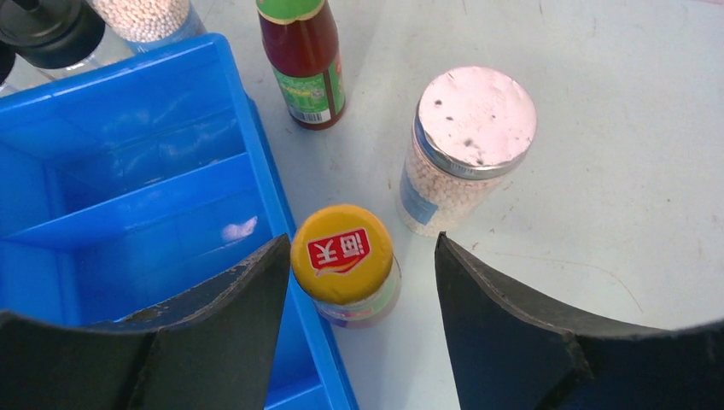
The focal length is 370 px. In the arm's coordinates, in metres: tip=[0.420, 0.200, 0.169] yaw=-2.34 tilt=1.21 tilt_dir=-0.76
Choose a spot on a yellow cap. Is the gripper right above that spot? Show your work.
Yellow cap: at (341, 251)
Spot straight below the gripper: (361, 246)
Error right in the image ~ -0.005 m
Error up in the image ~ -0.008 m
Image right, in the arm's axes = (cos(yaw), sin(yaw)) = (cos(-2.34), sin(-2.34)) = (-0.696, -0.718)
Image up, in the arm's axes = (-sin(yaw), cos(yaw)) = (0.718, -0.696)
Move = error right * image right + error up * image up = -0.005 * (-0.696, -0.718) + (-0.008) * (0.718, -0.696) = (-0.002, 0.009) m
New position = tip + move = (0.420, 0.200) + (-0.002, 0.009) = (0.418, 0.209) m
Length of the move = sqrt((-0.002)**2 + 0.009**2) = 0.009 m
Lined up (within 0.02 m)? 0.009 < 0.02, so yes
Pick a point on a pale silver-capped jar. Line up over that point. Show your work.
Pale silver-capped jar: at (468, 146)
Spot straight below the gripper: (361, 246)
Error right in the image ~ 0.049 m
Error up in the image ~ 0.049 m
Image right, in the arm's axes = (cos(yaw), sin(yaw)) = (cos(-2.34), sin(-2.34)) = (-0.696, -0.718)
Image up, in the arm's axes = (-sin(yaw), cos(yaw)) = (0.718, -0.696)
Move = error right * image right + error up * image up = 0.049 * (-0.696, -0.718) + 0.049 * (0.718, -0.696) = (0.001, -0.069) m
New position = tip + move = (0.420, 0.200) + (0.001, -0.069) = (0.421, 0.131) m
Length of the move = sqrt(0.001**2 + (-0.069)**2) = 0.069 m
Already lined up (within 0.02 m)? 0.069 >= 0.02, so no
